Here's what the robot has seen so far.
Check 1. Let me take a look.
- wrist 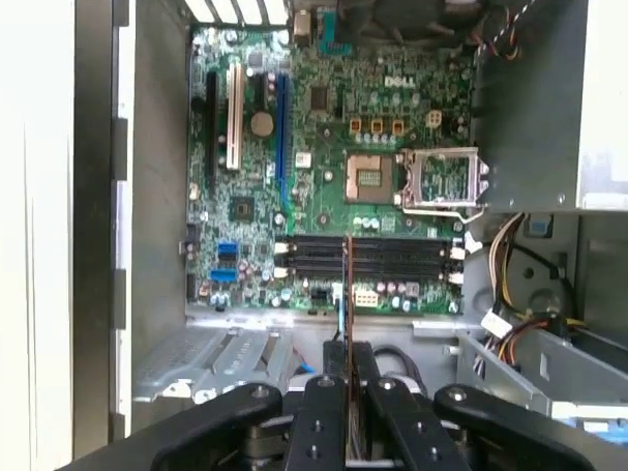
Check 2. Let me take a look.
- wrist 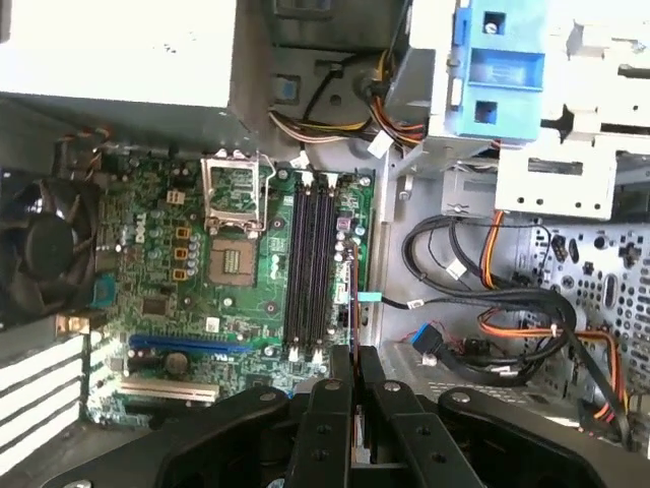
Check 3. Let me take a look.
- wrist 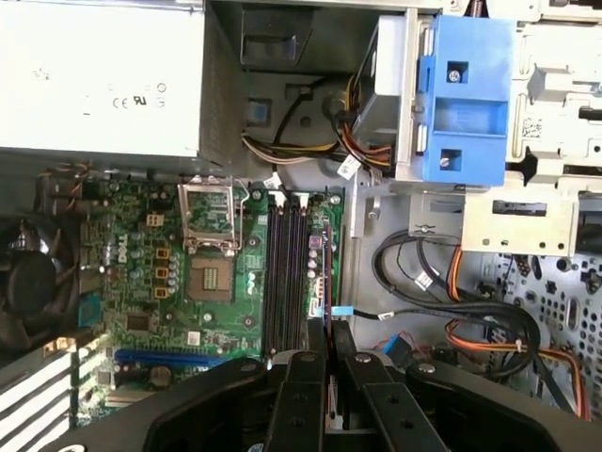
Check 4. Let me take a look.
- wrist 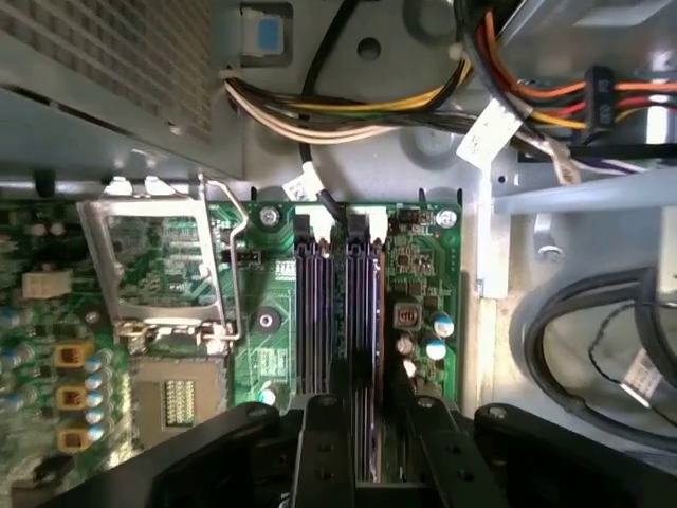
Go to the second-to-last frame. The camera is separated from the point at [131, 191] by fourteen inches.
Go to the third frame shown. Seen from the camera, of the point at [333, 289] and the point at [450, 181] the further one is the point at [333, 289].
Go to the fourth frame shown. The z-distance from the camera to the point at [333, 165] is seven inches.
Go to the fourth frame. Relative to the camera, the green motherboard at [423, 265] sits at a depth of seven inches.
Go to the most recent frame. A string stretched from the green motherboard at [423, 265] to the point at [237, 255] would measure three inches.
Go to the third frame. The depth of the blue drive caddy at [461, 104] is seven inches.
